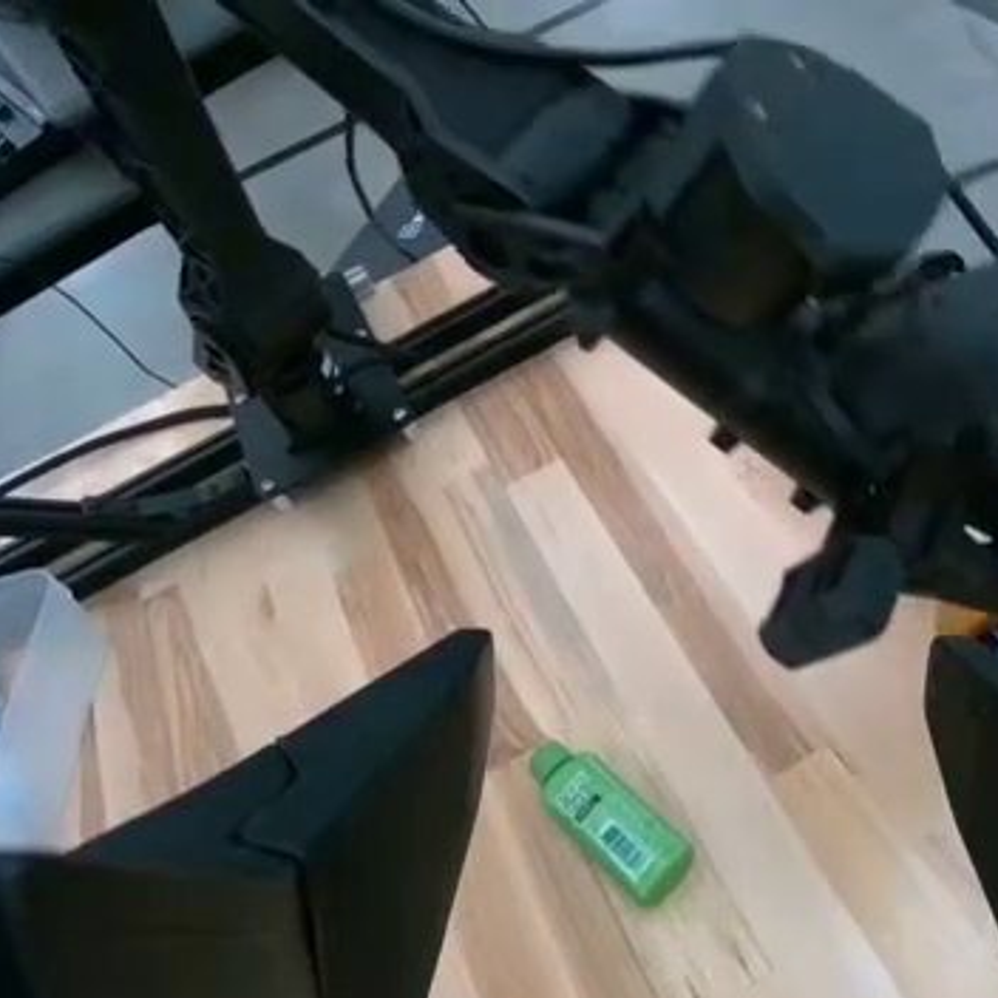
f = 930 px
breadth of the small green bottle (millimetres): 36
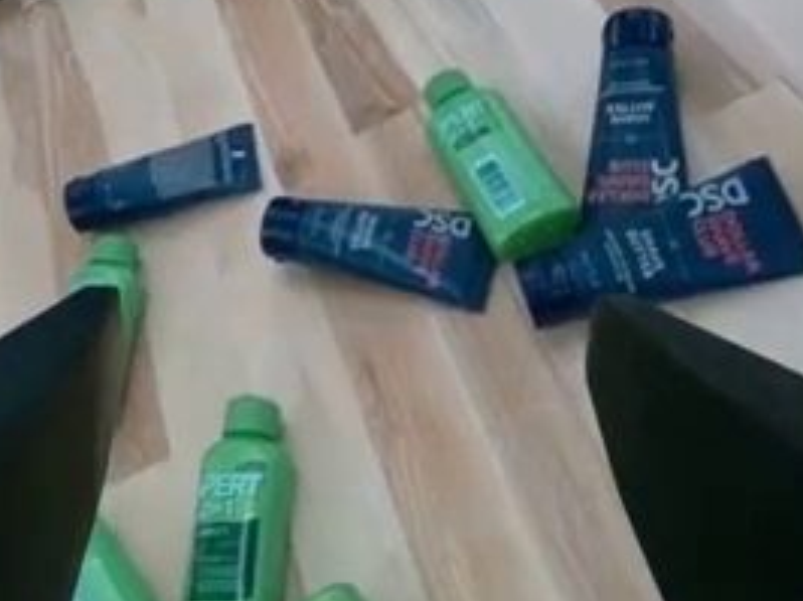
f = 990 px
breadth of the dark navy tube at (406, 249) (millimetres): 33
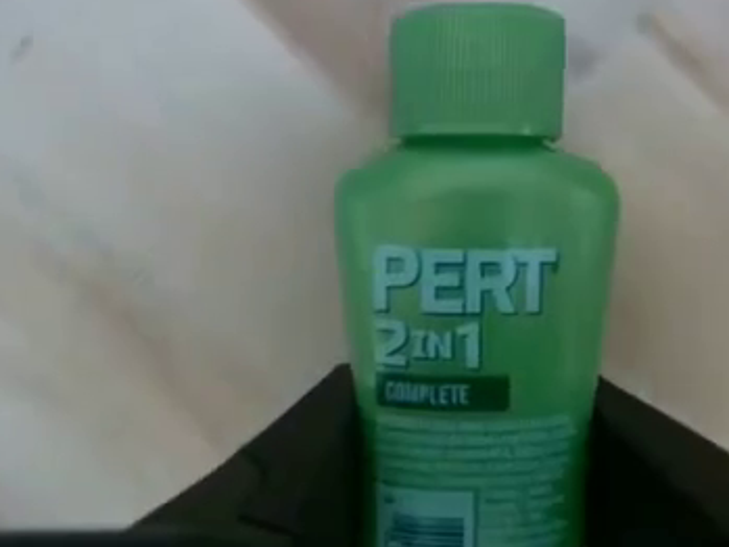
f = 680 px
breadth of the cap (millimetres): 15
